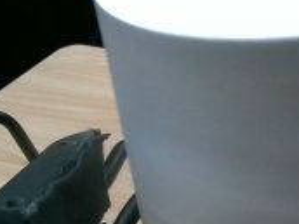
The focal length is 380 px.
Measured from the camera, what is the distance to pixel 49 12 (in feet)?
4.247

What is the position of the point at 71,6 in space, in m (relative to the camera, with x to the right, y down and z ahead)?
(-0.249, -0.354, 1.349)

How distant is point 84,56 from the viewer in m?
0.503

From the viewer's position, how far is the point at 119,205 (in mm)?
292

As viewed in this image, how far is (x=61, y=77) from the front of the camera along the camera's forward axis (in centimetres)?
47.0

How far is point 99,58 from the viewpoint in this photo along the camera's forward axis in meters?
0.492

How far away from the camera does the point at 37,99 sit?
44.0 centimetres

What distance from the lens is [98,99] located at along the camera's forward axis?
416 mm

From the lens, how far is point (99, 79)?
0.450 meters

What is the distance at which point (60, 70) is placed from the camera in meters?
0.486
